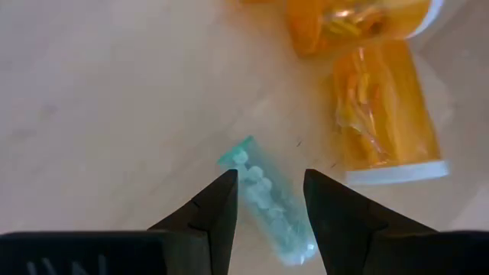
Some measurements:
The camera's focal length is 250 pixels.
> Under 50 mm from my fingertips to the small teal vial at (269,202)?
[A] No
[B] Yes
B
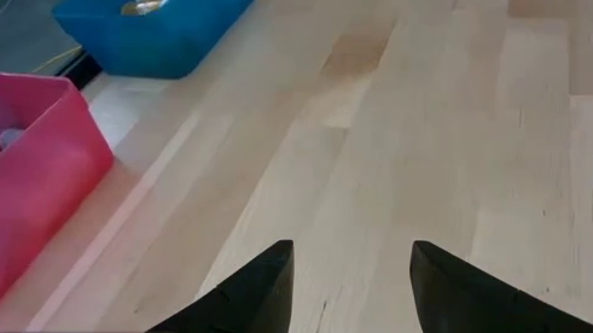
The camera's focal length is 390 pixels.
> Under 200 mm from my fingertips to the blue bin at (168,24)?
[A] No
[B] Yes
A
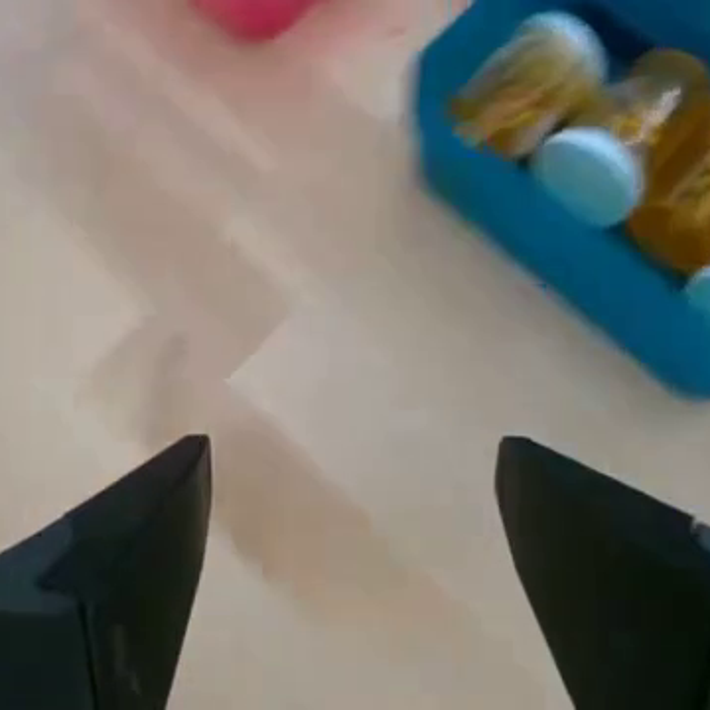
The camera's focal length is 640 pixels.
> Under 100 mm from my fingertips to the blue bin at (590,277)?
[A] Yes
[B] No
B
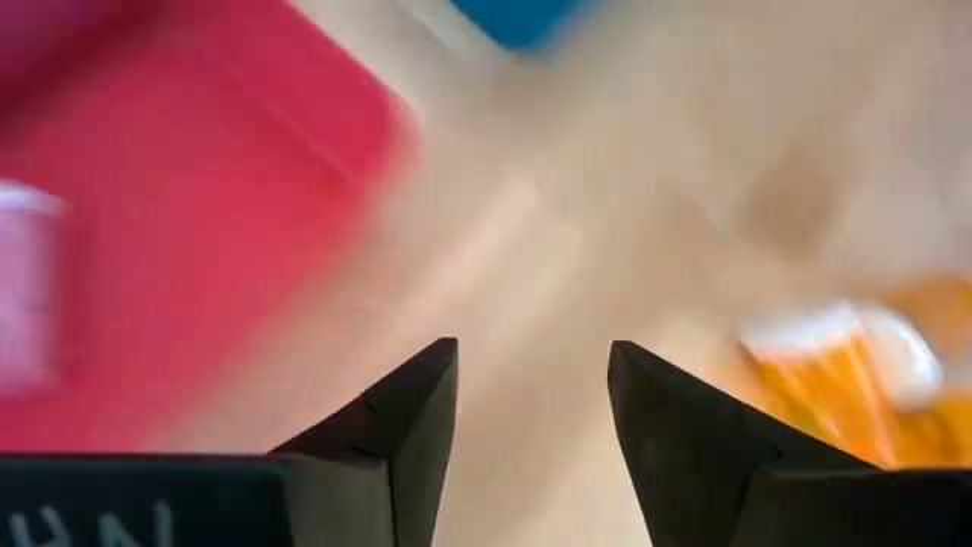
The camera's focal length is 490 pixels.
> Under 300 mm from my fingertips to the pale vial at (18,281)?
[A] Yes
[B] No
A
